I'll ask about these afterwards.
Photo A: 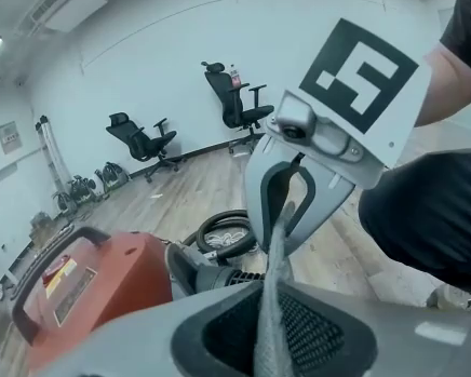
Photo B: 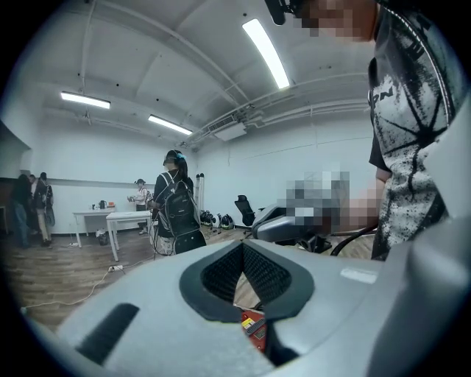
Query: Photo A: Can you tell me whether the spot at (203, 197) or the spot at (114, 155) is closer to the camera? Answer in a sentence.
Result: The closer one is the spot at (203, 197).
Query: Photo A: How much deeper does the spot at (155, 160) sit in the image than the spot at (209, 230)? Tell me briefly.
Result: Around 2.0 m, I think.
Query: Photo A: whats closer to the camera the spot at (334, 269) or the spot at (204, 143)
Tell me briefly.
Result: The spot at (334, 269), I think.
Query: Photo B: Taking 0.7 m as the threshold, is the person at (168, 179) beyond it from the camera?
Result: Yes
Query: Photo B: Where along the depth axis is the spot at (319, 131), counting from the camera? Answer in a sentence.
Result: That's 2.3 m.
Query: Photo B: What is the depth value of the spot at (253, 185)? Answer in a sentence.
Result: It's about 3.3 m away.
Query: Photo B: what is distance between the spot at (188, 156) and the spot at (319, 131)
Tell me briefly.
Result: Straight line: 4.9 m.
